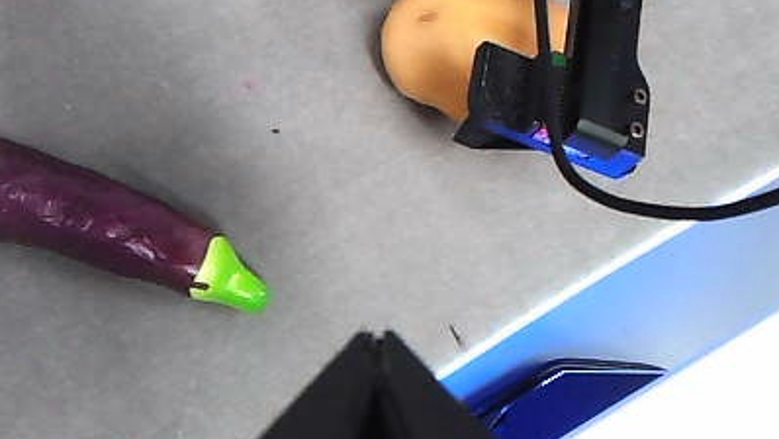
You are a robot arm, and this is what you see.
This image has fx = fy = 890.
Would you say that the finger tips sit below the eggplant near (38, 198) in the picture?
Yes.
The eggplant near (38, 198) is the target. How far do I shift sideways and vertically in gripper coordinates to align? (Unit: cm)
Left by 12.1 cm / down by 4.6 cm.
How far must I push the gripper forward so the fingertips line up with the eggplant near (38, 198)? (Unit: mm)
191 mm.
